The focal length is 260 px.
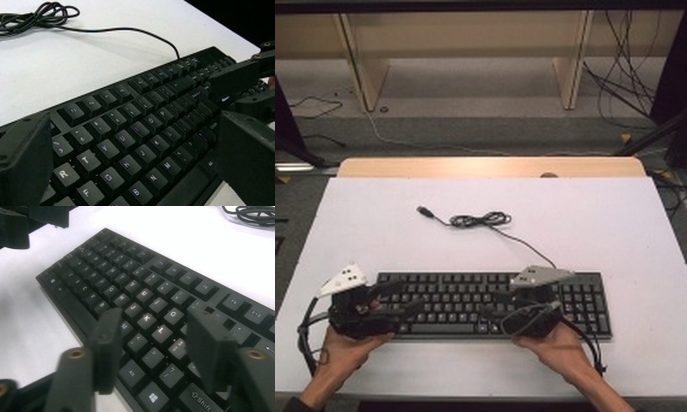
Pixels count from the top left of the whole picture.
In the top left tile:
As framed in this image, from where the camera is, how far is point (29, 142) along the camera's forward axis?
0.248 feet

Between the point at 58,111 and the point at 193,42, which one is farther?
the point at 193,42

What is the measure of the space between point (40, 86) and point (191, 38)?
30.1 cm

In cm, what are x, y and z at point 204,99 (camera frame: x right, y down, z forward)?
(7.1, -0.4, 28.8)

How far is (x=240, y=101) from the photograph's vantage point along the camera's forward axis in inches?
7.39

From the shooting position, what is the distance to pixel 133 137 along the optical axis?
21.0cm

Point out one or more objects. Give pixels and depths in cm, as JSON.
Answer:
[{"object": "keyboard", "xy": [124, 140], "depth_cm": 19.9}]

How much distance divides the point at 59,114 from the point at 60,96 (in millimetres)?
47

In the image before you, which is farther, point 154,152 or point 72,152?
point 154,152

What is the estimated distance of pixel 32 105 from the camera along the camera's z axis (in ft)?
0.718

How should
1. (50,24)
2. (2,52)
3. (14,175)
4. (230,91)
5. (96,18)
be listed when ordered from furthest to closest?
(96,18)
(50,24)
(2,52)
(230,91)
(14,175)

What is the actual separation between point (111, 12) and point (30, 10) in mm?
132

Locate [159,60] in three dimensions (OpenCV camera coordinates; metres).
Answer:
(0.029, -0.057, 0.359)

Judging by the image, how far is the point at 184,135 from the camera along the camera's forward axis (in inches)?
9.17

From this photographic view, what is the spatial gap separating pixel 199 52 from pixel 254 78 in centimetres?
15.5

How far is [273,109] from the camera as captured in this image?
0.190 m

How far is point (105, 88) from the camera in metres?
0.241

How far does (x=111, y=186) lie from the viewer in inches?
6.54
